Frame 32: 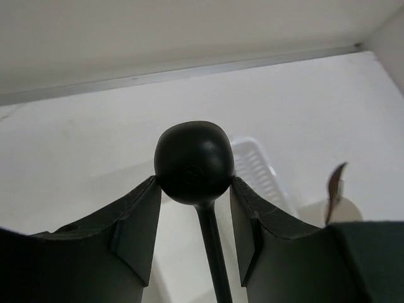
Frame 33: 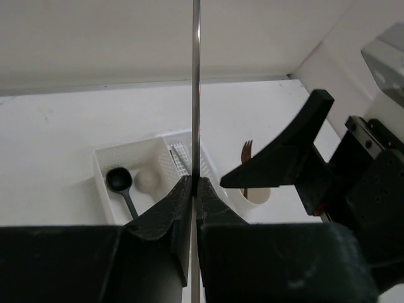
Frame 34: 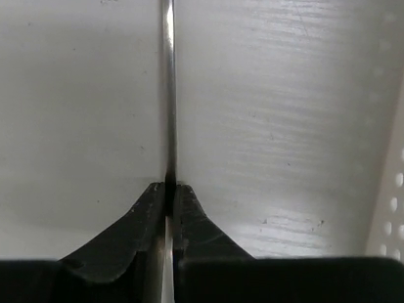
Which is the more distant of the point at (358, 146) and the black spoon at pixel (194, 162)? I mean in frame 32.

point at (358, 146)

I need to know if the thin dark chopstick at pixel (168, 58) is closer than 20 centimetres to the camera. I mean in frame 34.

yes

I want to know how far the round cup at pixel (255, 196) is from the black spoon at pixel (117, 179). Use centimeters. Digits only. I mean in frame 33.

26.7

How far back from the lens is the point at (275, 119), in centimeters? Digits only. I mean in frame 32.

49.5

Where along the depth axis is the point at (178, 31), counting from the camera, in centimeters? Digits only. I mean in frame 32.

39.9

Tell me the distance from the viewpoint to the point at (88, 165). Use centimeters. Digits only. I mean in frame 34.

14.9

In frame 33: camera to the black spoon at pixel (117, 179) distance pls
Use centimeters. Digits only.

45.0

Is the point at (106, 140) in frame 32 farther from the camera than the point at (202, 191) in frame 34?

yes

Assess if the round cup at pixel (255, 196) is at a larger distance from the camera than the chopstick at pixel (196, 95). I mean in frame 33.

yes

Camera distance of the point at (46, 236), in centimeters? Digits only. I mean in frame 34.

15.8

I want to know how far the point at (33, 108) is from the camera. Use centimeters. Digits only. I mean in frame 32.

36.8

